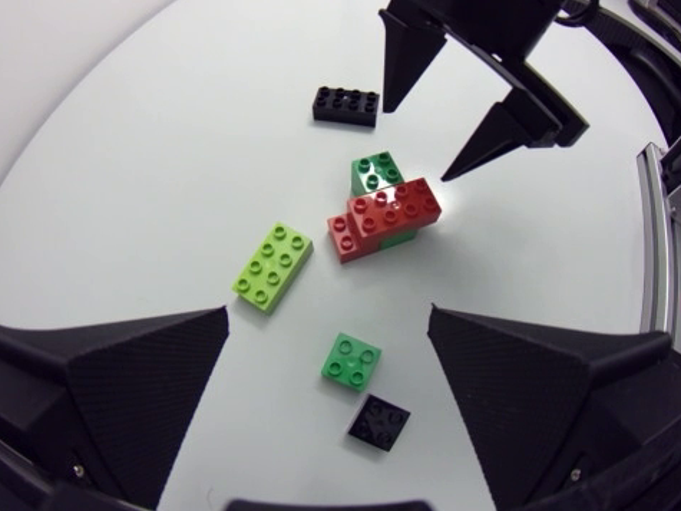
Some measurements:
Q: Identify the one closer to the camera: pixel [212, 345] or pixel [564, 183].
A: Pixel [212, 345]
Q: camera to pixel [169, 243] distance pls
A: 10.3 in
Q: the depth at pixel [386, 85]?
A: 8.5 in
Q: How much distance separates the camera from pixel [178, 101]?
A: 13.0 in
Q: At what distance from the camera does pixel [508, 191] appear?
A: 10.9 in
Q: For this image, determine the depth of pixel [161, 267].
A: 10.0 in
